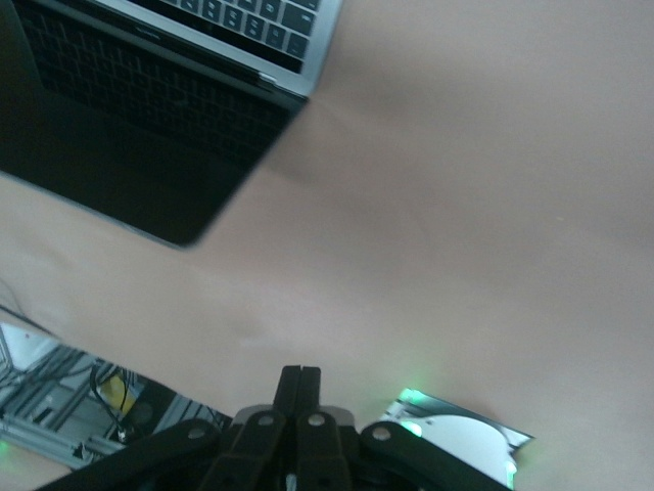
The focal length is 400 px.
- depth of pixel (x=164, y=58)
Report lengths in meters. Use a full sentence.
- Looking through the camera, pixel (x=164, y=58) is about 0.322m away.
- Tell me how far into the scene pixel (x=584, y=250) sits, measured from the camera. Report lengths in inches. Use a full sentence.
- From the viewpoint of this photo, pixel (x=584, y=250) is 14.8in away.
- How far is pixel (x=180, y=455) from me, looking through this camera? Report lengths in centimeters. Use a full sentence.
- Measured from the camera, pixel (x=180, y=455) is 9.9cm away.
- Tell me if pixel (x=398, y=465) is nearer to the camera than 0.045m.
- no
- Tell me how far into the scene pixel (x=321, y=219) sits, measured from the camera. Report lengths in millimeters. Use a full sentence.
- Looking through the camera, pixel (x=321, y=219) is about 420mm away.
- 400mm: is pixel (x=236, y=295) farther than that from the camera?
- yes
